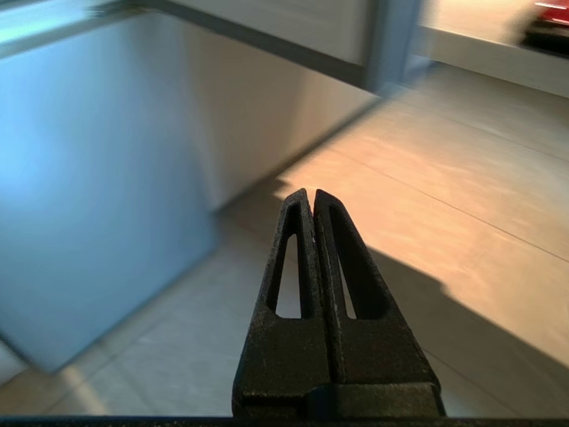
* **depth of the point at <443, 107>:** 2.04 meters.
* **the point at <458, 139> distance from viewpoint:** 1.84 meters.
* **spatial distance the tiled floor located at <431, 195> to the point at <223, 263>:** 0.88 meters.
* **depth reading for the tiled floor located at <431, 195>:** 1.57 meters.
